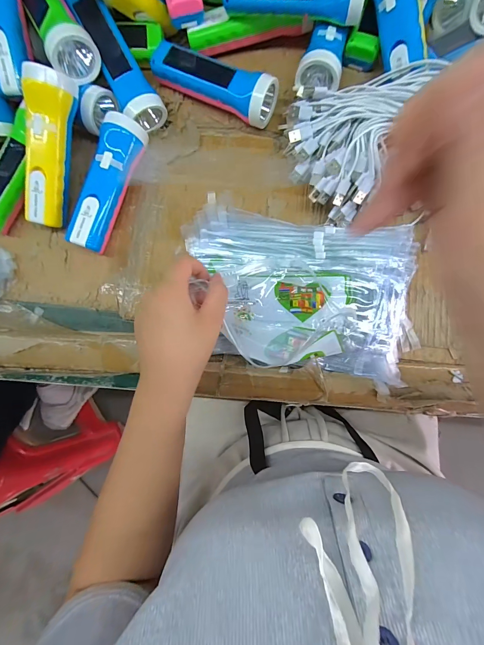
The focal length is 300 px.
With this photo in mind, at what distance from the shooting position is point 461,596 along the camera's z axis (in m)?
0.149

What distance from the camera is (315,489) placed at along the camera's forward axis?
220 millimetres

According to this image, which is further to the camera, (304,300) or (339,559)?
(304,300)

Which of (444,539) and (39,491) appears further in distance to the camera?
(39,491)

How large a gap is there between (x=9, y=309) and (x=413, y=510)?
18.72 inches

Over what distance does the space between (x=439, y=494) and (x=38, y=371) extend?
1.423 feet

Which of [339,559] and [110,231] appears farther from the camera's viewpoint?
[110,231]

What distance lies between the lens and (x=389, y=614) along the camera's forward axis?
0.474 feet

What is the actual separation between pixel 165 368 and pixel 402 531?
18.4 cm

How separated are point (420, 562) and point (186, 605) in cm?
12.9

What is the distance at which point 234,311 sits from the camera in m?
0.343

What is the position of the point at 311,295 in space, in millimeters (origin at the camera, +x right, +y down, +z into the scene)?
(79, -31, 340)

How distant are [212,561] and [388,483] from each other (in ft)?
0.420

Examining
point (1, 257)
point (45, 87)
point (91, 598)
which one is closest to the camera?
point (91, 598)

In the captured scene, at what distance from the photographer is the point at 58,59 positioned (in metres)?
0.337

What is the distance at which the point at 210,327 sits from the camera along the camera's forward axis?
0.257 m

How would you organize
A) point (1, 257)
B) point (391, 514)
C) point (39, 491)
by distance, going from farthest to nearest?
point (39, 491) → point (1, 257) → point (391, 514)

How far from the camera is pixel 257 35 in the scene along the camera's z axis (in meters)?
0.390

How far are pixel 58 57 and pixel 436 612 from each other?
0.559 metres

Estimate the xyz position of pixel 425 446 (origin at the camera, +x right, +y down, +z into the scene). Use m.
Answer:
(0.257, 0.173, 0.422)

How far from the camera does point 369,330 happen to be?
0.341m

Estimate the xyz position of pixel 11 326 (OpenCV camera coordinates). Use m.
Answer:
(-0.288, 0.005, 0.376)

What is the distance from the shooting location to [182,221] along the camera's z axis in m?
0.389
